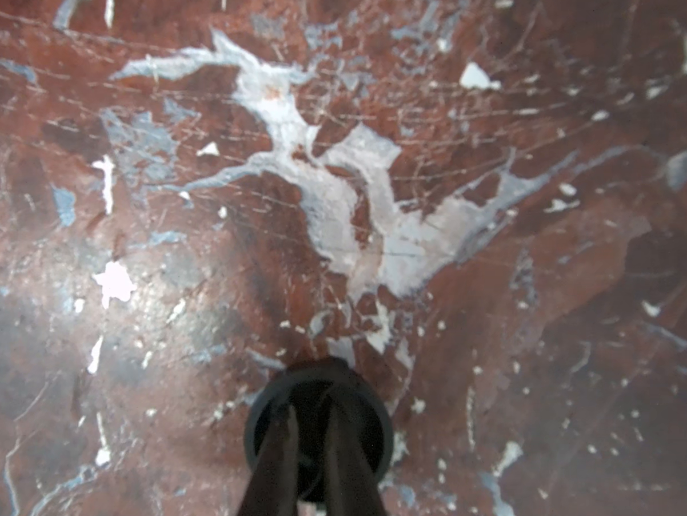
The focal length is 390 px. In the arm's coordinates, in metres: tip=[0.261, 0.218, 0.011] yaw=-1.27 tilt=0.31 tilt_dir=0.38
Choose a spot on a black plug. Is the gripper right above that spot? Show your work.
Black plug: at (382, 429)
Where the gripper would land: (310, 418)
Error right in the picture ≈ 0.018 m
Error up in the picture ≈ 0.000 m
Picture right, in the arm's axes = (cos(yaw), sin(yaw)) = (cos(-1.27), sin(-1.27)) = (0.296, -0.955)
Picture up, in the arm's axes = (-sin(yaw), cos(yaw)) = (0.955, 0.296)
Move = error right · picture right + error up · picture up = 0.018 · (0.296, -0.955) + 0.000 · (0.955, 0.296) = (0.005, -0.017) m
Target = tip + move = (0.261, 0.218) + (0.005, -0.017) = (0.266, 0.201) m
Distance to move = √(0.005² + (-0.017)²) = 0.018 m
Lined up (within 0.02 m)? 0.018 < 0.02, so yes
